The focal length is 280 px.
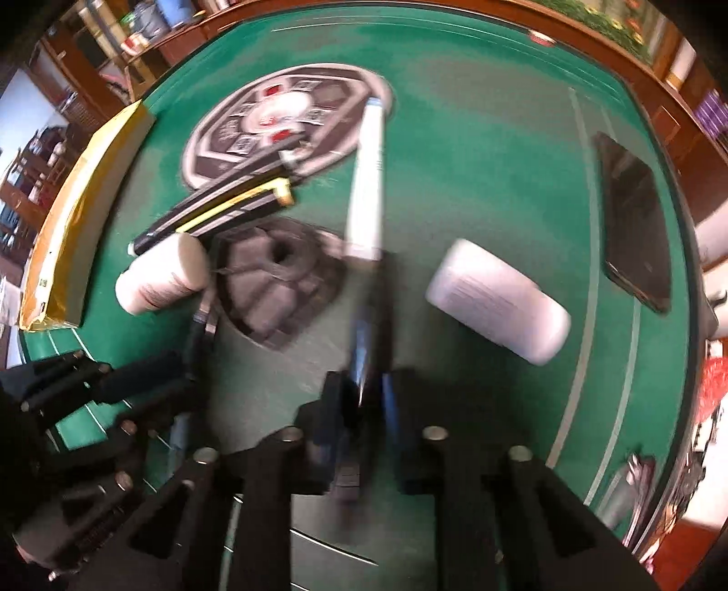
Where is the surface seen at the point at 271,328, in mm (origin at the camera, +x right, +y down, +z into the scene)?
(-44, 11, 132)

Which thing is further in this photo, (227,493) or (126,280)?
(126,280)

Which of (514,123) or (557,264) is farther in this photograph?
(514,123)

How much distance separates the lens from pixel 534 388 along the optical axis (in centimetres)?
11.8

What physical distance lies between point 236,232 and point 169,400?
9.4 centimetres

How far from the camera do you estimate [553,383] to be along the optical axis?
0.384 ft

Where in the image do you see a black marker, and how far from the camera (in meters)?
[362,363], 0.117 meters

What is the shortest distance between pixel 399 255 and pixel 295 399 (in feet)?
0.30

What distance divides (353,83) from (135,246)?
0.23m

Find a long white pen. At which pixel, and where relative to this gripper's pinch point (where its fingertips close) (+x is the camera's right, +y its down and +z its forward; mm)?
(366, 200), offset (1, -98, 25)

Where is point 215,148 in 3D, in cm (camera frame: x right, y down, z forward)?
(-12.6, -13.5, 18.8)

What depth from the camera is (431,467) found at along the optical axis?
6.8 centimetres

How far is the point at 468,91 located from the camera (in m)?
0.18

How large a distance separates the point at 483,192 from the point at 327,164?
0.10 metres

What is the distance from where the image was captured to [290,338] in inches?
5.44

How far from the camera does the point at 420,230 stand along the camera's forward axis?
5.75 inches

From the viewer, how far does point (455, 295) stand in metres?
0.11

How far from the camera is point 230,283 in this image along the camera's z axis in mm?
132

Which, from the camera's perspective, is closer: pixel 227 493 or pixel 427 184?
pixel 227 493

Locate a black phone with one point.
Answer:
(637, 218)
